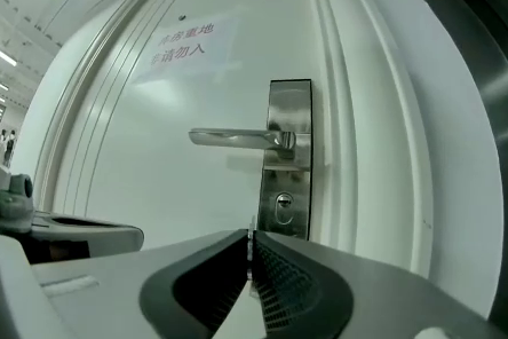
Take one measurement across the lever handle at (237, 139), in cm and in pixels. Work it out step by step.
True size ~ 13.0 cm
Edge pixels: (190, 138), (295, 141)
Apparent size = sqrt((295 - 190)**2 + (141 - 138)**2) = 105 px
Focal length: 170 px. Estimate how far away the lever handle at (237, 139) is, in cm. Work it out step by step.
Depth = focal length * true size / apparent size = 170 * 13.0 / 105 = 21.0 cm
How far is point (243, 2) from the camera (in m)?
0.398
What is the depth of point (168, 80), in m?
0.359
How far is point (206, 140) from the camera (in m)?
0.208
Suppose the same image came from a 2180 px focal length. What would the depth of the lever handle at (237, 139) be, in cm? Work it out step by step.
Depth = focal length * true size / apparent size = 2180 * 13.0 / 105 = 269.9 cm
